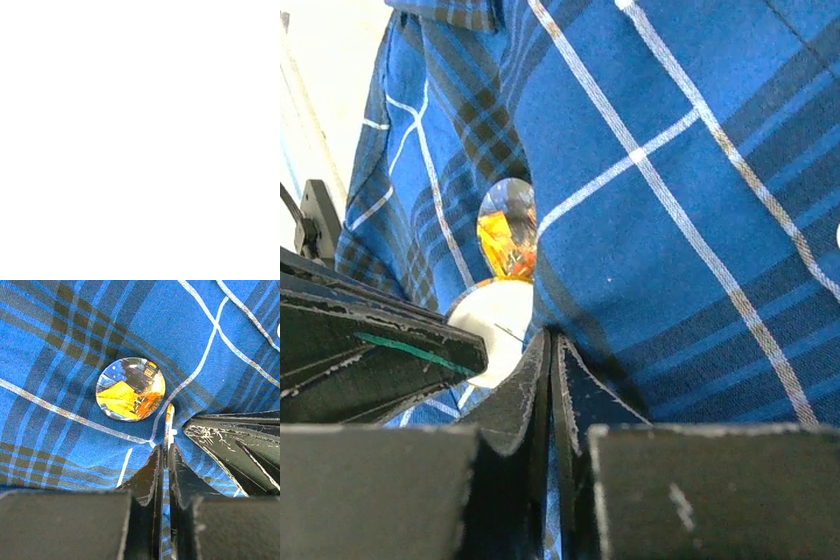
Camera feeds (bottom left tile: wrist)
For the brooch at (130, 389), the width is 43 mm.
Seen from the camera, the brooch at (130, 389) lies at a depth of 140 mm.
